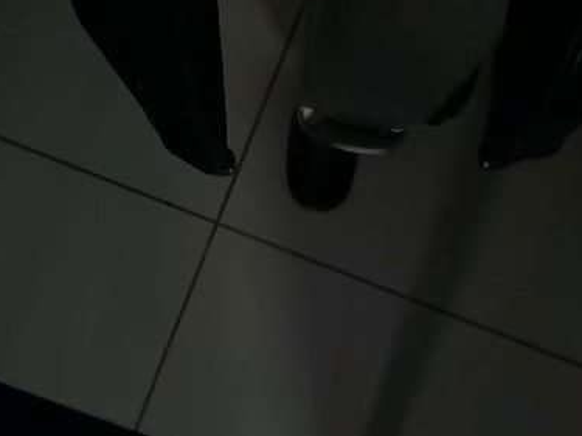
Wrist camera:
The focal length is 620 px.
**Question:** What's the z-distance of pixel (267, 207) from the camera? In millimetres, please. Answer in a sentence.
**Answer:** The camera sees pixel (267, 207) at a depth of 674 mm.

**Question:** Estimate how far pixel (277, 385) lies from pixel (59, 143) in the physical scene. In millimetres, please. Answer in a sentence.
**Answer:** As the crow flies, pixel (59, 143) to pixel (277, 385) is 356 mm.

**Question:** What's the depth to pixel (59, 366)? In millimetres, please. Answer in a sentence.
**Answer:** The distance between the lens and pixel (59, 366) is 666 mm.

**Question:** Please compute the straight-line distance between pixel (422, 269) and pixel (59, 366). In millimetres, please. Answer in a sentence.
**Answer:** Pixel (422, 269) and pixel (59, 366) are 411 mm apart.

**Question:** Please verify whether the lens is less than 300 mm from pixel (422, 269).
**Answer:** no

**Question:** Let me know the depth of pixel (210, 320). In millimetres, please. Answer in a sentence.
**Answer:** Measured from the camera, pixel (210, 320) is 668 mm away.

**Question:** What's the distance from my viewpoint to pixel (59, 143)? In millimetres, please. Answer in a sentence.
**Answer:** In camera coordinates, pixel (59, 143) has a depth of 677 mm.

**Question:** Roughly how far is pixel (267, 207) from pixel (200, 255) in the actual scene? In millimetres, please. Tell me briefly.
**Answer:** Straight-line distance, pixel (267, 207) to pixel (200, 255): 90 mm.

